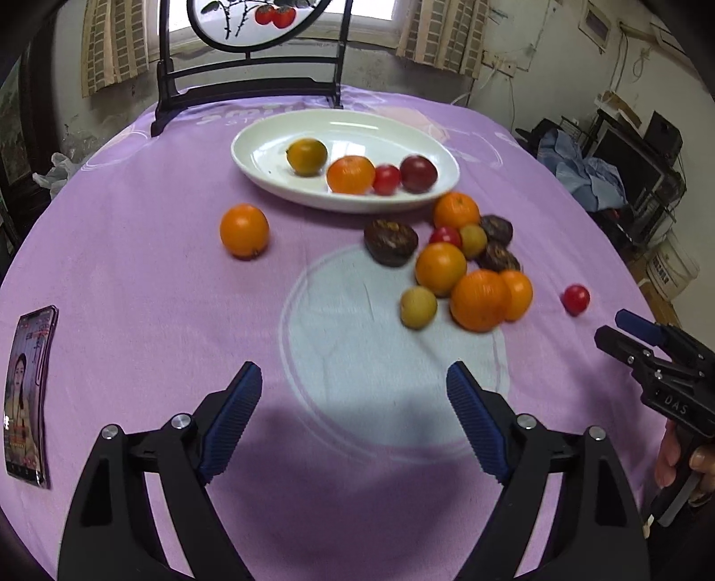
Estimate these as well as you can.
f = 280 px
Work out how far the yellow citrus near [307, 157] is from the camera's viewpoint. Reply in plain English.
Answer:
Its depth is about 23.9 cm.
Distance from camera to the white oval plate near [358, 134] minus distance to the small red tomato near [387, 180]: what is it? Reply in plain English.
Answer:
It's 10.3 cm deeper.
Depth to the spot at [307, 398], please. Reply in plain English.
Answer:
I'd say 14.3 cm.
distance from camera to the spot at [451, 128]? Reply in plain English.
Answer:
Maybe 43.7 cm.
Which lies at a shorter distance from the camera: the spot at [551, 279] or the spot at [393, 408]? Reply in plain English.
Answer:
I'd say the spot at [393, 408].
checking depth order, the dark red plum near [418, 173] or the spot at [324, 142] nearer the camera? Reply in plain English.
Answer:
The dark red plum near [418, 173] sits closer.
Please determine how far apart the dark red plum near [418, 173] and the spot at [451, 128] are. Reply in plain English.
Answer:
My estimate is 30.9 cm.
